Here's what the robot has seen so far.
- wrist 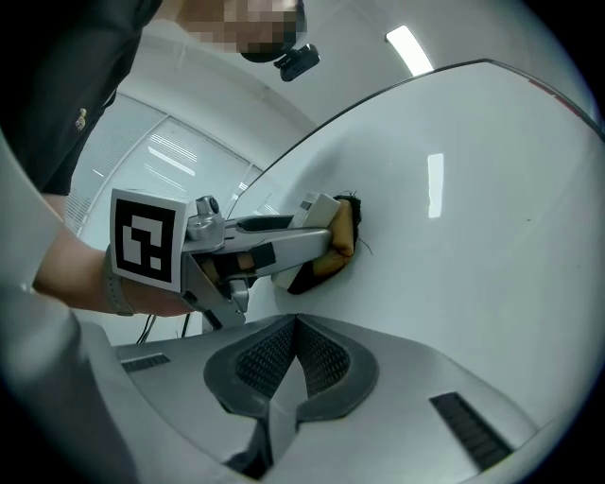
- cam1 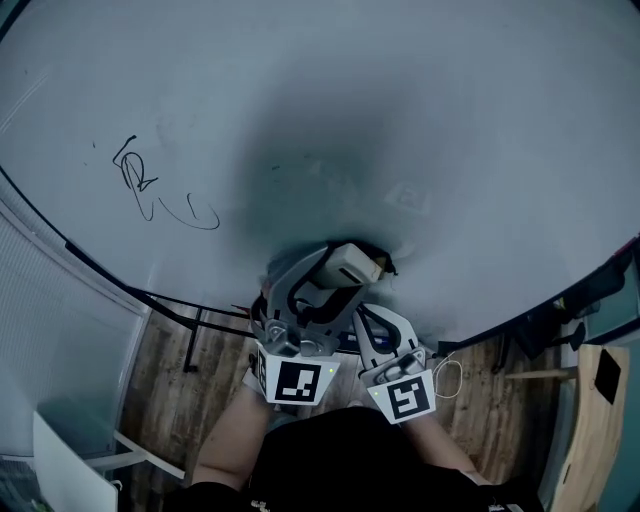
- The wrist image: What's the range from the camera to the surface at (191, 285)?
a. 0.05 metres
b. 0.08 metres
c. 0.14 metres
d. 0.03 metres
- b. 0.08 metres
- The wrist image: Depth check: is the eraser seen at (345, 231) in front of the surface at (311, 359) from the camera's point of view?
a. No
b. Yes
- a. No
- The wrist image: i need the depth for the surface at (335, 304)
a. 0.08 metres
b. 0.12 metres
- b. 0.12 metres
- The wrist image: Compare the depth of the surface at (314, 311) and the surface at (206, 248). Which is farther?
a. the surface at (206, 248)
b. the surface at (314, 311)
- b. the surface at (314, 311)
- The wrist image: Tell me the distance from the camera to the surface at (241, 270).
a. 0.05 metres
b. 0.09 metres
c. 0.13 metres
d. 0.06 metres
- b. 0.09 metres
